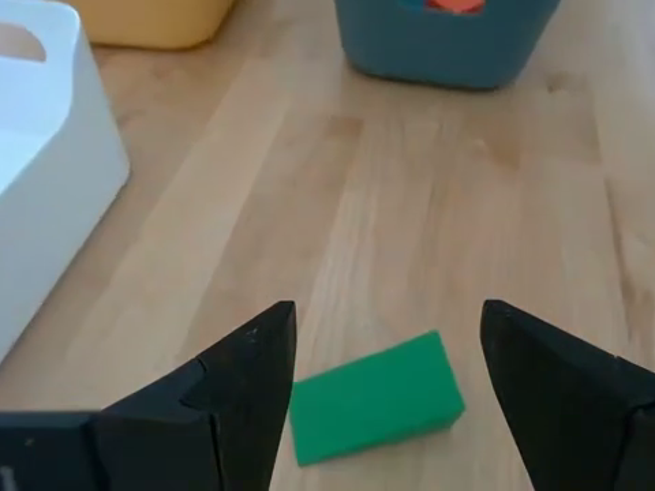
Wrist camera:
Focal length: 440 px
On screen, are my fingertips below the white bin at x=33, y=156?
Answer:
Yes.
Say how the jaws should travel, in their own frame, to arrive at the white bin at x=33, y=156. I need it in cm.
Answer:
13.1 left, 3.2 up, 7.5 forward
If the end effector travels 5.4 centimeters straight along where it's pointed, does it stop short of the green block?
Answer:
No.
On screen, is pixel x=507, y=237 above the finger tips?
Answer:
Yes.
